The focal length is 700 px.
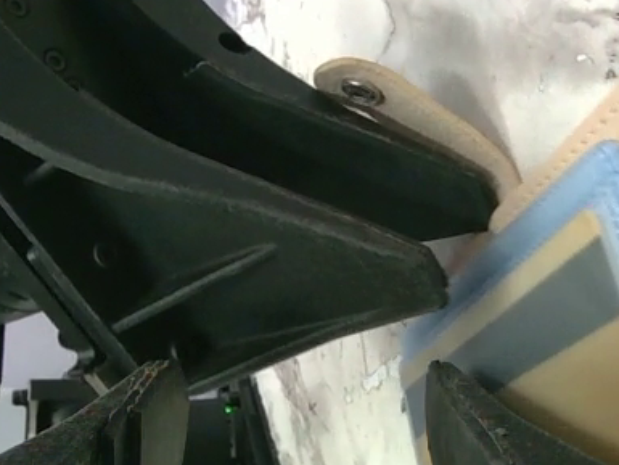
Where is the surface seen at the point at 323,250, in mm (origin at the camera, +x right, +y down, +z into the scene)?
(3, 4, 140)

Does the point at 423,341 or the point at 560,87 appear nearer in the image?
the point at 560,87

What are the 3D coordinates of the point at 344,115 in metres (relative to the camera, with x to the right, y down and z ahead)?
(0.008, -0.027, 0.166)

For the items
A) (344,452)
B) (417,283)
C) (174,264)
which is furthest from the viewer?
(344,452)

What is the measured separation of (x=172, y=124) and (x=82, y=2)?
0.038 metres

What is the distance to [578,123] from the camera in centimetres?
12.9

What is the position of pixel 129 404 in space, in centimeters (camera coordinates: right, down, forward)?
(-2.9, 2.8, 11.3)

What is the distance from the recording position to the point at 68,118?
0.149 meters

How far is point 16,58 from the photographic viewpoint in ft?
0.501

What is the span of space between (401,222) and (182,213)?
5.1 cm

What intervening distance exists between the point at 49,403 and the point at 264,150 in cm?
31.6

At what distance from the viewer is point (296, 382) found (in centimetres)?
35.4

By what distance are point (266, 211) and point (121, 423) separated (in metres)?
0.054

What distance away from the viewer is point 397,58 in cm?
21.8

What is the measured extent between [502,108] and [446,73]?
3.1cm

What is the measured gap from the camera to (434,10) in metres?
0.192

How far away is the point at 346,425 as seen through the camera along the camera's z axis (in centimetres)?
27.1

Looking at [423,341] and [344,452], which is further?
[344,452]

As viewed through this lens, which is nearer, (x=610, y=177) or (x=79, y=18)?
(x=610, y=177)

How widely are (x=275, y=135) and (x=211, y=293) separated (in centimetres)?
4.1

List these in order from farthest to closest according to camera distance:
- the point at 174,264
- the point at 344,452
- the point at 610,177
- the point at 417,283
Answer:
the point at 344,452, the point at 174,264, the point at 417,283, the point at 610,177

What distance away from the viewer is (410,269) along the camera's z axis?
0.133m

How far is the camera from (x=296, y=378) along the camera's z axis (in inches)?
13.93
